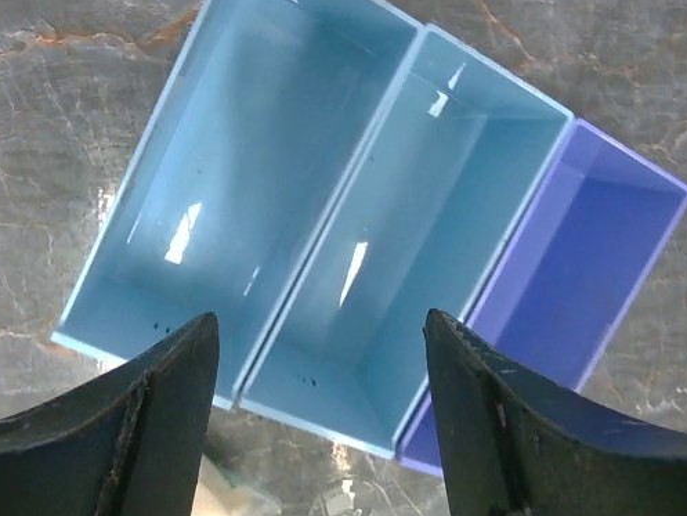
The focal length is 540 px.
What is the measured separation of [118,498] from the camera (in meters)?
0.077

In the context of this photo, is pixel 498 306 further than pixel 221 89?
Yes

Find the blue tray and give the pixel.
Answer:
(337,219)

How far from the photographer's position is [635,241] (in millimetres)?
263

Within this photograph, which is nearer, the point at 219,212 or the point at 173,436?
the point at 173,436

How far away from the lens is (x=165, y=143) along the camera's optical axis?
24.4cm

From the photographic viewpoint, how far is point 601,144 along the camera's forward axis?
9.39 inches

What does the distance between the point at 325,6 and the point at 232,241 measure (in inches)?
4.73

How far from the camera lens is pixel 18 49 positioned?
0.779 feet

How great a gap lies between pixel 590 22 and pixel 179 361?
28.9 cm

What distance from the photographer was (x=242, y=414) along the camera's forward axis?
305 millimetres

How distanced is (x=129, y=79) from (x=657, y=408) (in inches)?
15.07

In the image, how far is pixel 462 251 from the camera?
258mm

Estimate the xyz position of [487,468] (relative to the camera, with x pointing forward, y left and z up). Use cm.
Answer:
(9.4, -2.5, -3.6)

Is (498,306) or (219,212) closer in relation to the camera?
(219,212)

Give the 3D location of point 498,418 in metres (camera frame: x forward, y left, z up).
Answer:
(0.089, -0.025, -0.026)

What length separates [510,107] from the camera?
0.249 m

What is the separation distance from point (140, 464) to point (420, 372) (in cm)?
17.2
